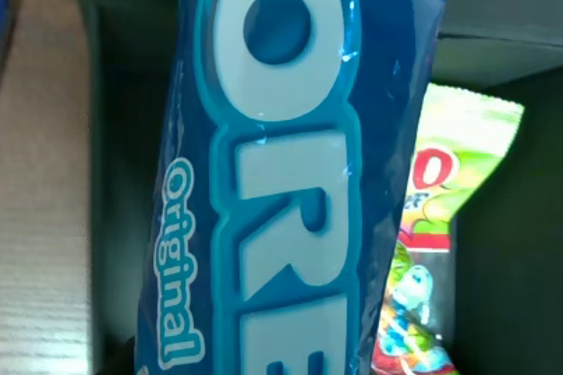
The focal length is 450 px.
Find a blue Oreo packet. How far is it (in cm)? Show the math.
Location: (310, 24)
Opposite edges: (157, 185), (400, 215)
Apparent size = √((400 − 157)² + (215 − 185)²) = 245 px
Actual size ≈ 4.1 cm
Depth = focal length × actual size / apparent size = 450 × 4.1 / 245 = 7.5 cm
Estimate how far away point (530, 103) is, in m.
0.205
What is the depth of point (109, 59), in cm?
18.6
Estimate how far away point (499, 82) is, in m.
0.214
